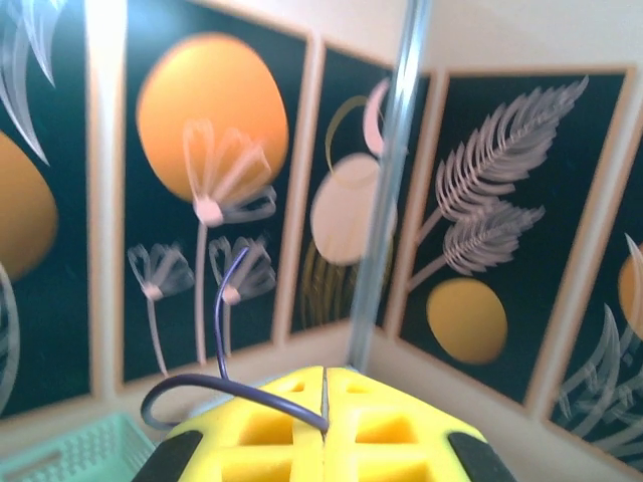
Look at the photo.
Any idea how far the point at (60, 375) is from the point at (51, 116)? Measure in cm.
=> 37 cm
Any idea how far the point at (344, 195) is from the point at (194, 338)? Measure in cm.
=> 43 cm
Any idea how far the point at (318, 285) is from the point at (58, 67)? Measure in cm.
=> 62 cm
